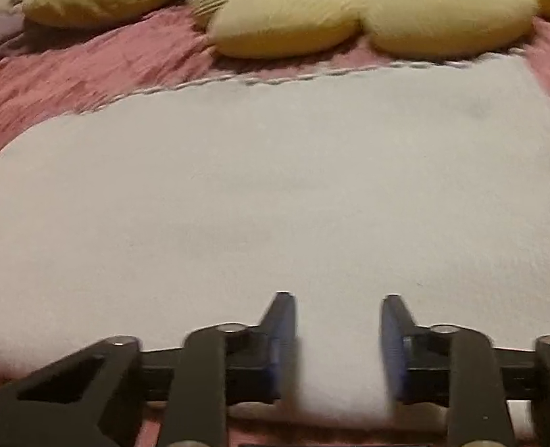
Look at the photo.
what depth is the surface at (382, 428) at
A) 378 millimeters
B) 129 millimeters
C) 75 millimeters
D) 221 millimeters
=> B
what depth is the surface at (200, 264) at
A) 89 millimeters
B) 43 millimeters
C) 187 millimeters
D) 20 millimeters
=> C
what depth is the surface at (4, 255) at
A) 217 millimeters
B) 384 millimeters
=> A
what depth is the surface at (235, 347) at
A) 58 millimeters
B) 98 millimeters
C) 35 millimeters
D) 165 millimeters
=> B
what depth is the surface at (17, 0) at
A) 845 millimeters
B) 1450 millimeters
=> A
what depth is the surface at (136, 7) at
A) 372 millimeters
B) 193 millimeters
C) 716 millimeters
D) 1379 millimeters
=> C
